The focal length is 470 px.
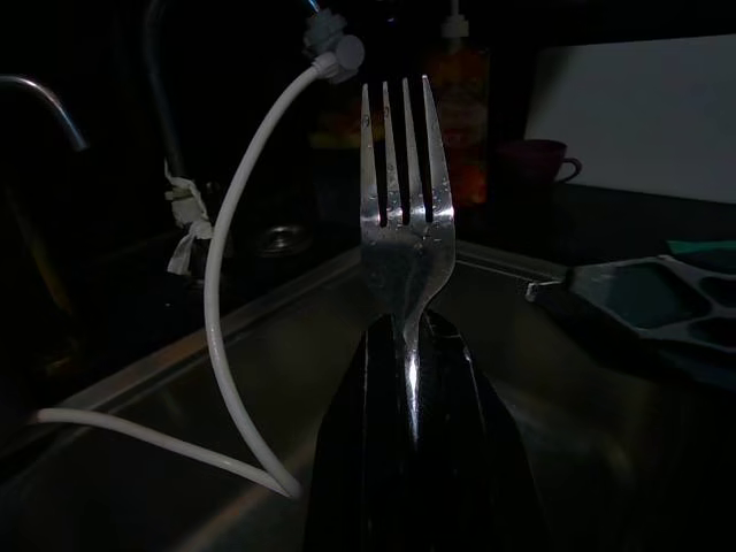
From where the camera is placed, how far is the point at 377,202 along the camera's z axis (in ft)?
0.371

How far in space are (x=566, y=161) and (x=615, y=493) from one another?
0.413 meters

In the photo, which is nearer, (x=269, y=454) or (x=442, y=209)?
(x=442, y=209)

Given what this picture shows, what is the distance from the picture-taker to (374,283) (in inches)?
4.14

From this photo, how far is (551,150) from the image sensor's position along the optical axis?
67.2 cm

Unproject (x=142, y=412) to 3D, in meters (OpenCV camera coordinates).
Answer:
(-0.195, 0.120, 0.393)

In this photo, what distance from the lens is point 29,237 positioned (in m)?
0.346

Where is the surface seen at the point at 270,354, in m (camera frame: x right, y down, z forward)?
(-0.105, 0.086, 0.481)

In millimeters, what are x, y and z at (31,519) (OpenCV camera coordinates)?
(-239, 175, 326)

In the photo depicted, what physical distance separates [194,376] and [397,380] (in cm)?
39.0

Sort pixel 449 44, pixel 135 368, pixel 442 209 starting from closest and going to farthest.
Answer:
pixel 442 209 < pixel 135 368 < pixel 449 44

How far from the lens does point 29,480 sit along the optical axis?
0.325m

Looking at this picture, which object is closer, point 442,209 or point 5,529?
point 442,209

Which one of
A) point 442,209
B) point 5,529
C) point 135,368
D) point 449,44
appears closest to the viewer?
point 442,209

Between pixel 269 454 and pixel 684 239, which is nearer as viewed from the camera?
pixel 269 454

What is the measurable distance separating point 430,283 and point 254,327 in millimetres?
393

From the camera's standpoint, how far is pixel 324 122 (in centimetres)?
56.8

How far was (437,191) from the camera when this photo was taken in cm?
11.0

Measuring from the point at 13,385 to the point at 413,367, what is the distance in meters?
0.360

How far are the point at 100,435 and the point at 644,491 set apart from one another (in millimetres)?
448

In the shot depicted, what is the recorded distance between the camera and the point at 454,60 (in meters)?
0.558

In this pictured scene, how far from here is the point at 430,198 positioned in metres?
0.110

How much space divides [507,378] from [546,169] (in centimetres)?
27.9
